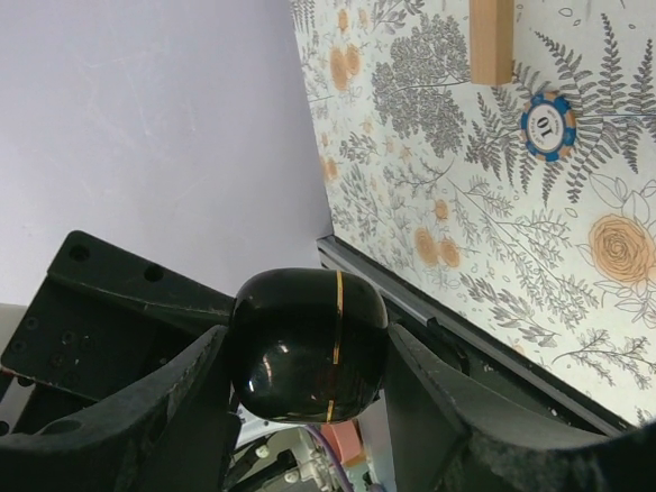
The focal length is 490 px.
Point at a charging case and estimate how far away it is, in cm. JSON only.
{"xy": [311, 342], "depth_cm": 12.9}
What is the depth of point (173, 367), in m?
0.101
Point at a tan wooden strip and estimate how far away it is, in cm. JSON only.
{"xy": [492, 39], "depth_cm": 28.7}
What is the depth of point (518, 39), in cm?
28.5
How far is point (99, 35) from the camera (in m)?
0.621
